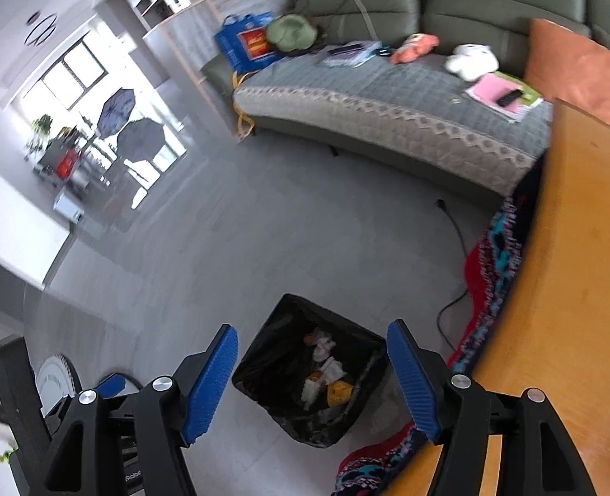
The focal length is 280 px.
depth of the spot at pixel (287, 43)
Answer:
The camera is 1.15 m from the spot at pixel (287, 43).
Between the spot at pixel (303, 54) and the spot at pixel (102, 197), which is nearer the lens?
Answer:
The spot at pixel (303, 54).
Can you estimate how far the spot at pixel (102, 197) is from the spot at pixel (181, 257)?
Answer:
Straight line: 1.98 m.
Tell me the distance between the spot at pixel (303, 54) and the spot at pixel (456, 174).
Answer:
1.03 m or so.
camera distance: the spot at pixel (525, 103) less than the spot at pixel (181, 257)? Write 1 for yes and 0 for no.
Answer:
1
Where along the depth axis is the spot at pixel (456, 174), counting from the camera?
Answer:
About 0.74 m from the camera.
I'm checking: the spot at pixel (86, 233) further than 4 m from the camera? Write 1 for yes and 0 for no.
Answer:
0
